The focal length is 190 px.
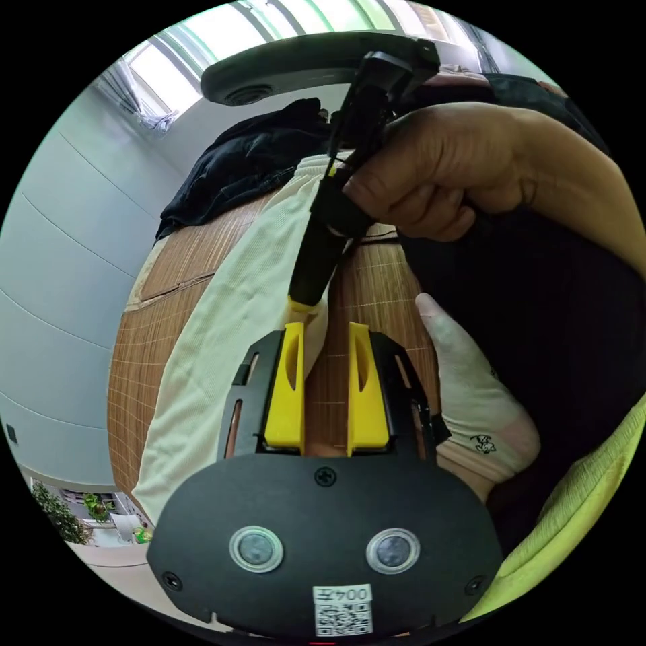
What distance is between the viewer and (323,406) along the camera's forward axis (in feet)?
0.824

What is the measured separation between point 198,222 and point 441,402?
980mm

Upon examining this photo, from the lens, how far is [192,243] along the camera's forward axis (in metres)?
0.583

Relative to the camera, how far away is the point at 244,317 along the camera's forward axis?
1.044 ft

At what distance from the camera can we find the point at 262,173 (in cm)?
51.1

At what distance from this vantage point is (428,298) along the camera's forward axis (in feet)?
0.751

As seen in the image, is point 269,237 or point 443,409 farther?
point 269,237

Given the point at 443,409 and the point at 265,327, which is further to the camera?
the point at 265,327

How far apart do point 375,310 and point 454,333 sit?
119 millimetres

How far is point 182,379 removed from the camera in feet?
1.057

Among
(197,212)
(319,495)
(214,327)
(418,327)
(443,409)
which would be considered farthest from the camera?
(197,212)

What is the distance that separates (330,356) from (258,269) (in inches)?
8.83

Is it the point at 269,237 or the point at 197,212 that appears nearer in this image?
the point at 269,237

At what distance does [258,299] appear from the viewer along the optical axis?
323 mm

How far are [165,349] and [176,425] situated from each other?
0.795 ft

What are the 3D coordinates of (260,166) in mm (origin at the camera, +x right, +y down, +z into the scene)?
(-232, -562, 493)

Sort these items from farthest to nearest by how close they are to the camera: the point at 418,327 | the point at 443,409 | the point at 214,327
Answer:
the point at 214,327
the point at 418,327
the point at 443,409

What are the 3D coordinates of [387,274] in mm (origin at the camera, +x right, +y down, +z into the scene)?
(98, -87, 291)

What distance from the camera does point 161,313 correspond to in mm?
498

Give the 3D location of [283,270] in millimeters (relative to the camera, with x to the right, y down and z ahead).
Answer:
(-79, -104, 326)

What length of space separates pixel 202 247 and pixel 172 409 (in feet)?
1.689

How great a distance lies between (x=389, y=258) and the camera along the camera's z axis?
11.80 inches

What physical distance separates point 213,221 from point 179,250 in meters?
0.206
